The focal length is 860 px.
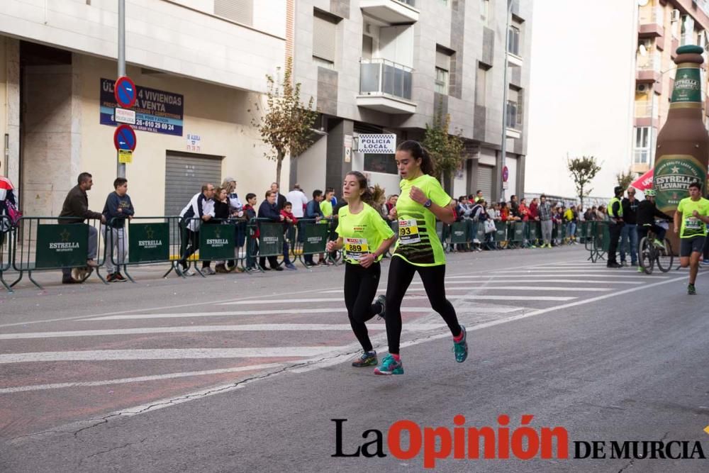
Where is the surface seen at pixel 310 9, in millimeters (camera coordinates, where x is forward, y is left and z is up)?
(28922, 1491, 7635)

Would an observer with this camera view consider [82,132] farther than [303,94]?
No

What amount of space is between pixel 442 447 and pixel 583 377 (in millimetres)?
2448

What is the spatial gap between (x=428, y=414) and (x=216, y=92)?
832 inches

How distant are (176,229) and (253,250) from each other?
2.21m

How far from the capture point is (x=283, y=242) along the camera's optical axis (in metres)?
19.0

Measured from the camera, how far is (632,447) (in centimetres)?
501

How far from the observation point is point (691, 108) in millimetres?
23891

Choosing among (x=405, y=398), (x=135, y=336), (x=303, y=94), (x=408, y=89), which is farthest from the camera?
(x=408, y=89)

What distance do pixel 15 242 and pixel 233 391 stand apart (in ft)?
27.6

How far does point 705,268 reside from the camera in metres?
21.5

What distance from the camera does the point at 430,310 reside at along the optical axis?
36.8 ft

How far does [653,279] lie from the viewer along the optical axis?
17.4 m

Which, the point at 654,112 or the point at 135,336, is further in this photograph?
the point at 654,112

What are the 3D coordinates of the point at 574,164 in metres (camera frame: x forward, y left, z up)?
(51.41, -13.17, 4.33)

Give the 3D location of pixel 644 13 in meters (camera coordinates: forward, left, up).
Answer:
(60.78, -20.53, 15.74)

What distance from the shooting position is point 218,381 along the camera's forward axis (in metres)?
6.52

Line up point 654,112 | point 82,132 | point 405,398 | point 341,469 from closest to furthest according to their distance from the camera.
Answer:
1. point 341,469
2. point 405,398
3. point 82,132
4. point 654,112

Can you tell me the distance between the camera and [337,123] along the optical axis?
103ft

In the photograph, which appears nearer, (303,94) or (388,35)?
(303,94)

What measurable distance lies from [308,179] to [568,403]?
84.1ft

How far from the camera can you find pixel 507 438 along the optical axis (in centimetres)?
512

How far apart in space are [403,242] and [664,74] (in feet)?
206
